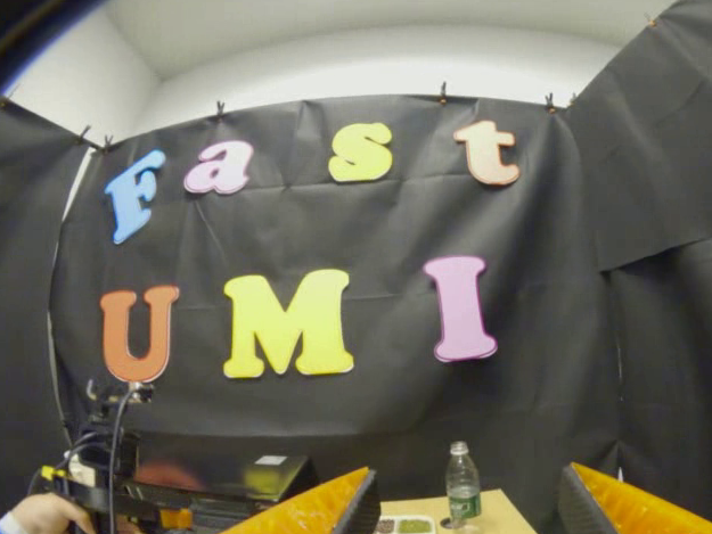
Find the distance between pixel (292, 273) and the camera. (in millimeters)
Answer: roughly 1019 millimeters
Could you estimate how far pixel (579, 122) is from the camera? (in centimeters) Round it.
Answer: roughly 100 centimeters
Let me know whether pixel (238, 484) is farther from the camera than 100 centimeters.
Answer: no
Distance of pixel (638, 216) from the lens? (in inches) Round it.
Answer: roughly 28 inches
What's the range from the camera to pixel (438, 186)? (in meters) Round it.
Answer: roughly 1.06 meters
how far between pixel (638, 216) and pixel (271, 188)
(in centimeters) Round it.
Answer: roughly 104 centimeters
